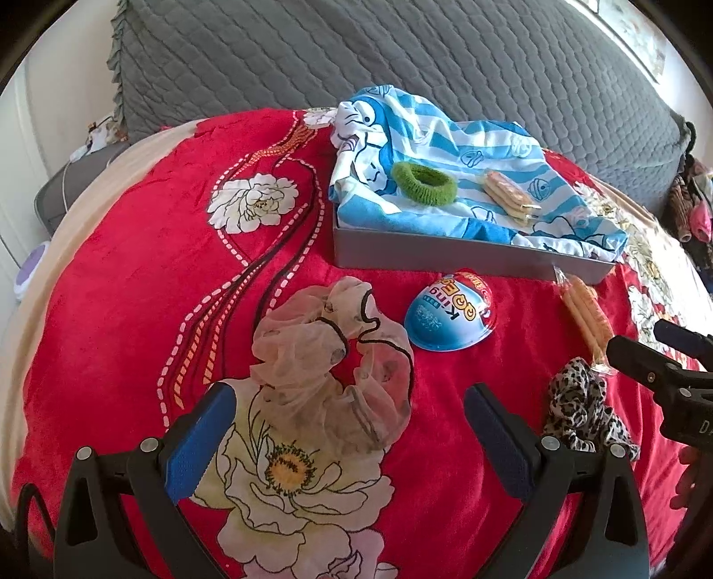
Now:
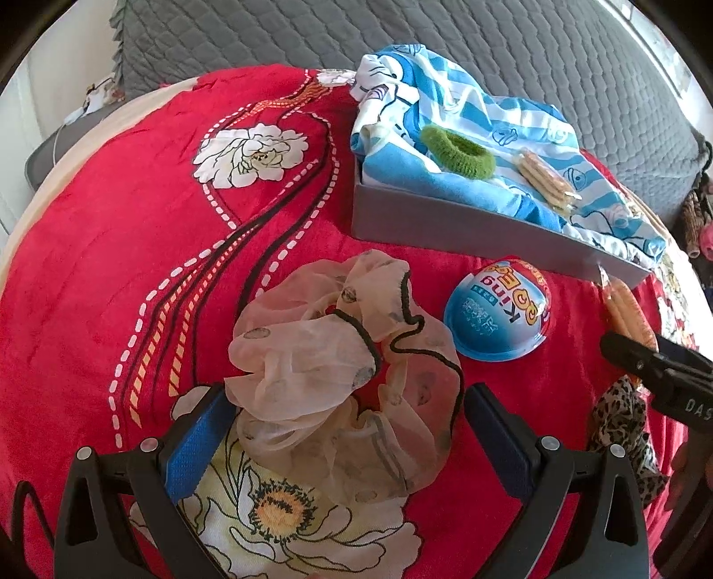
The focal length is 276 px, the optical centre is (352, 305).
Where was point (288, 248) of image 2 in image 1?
[288, 278]
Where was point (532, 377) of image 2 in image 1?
[486, 364]
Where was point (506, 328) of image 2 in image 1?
[449, 324]
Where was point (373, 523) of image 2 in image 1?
[357, 475]
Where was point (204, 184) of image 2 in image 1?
[218, 229]
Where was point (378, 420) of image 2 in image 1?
[354, 392]
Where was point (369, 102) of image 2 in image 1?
[342, 154]
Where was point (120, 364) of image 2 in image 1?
[166, 367]
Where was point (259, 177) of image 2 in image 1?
[261, 223]
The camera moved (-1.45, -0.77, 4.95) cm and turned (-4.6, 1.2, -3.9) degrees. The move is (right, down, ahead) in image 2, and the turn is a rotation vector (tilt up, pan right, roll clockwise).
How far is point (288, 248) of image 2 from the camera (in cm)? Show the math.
Same point in image 1: (288, 278)
Lens distortion: small
Without the rotation = (288, 278) rotated by (4.6, -1.2, 3.9) degrees = (284, 251)
Disparity in x = 284 - 288 = -4 px, too small to triangulate
Depth by eye: about 14.3 cm
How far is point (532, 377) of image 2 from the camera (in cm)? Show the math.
Same point in image 1: (486, 364)
Lens distortion: too large to triangulate
Depth by eye: about 12.6 cm
